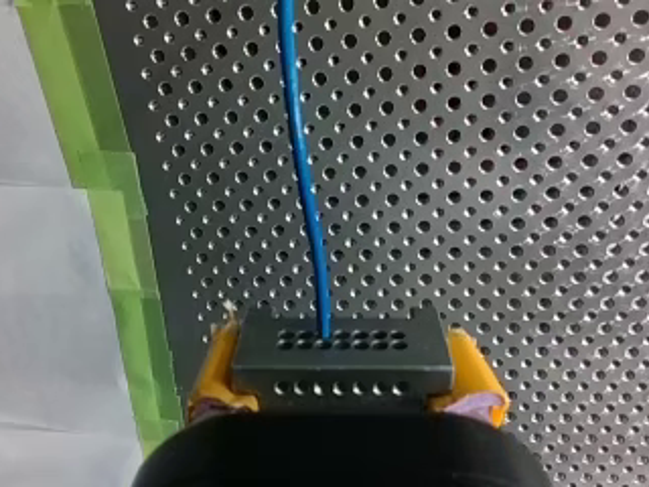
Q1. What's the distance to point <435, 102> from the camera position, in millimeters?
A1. 373 mm.

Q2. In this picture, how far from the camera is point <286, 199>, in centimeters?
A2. 42 cm.

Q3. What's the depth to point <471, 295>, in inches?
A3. 17 in.

